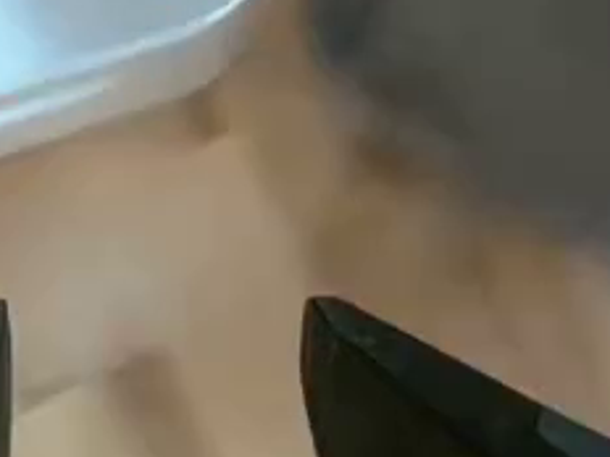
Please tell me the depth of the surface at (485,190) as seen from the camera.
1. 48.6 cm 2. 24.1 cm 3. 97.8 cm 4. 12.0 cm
2

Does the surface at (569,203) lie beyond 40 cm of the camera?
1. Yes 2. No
2

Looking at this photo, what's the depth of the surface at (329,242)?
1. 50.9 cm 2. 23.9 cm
2

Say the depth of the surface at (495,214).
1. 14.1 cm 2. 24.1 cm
2

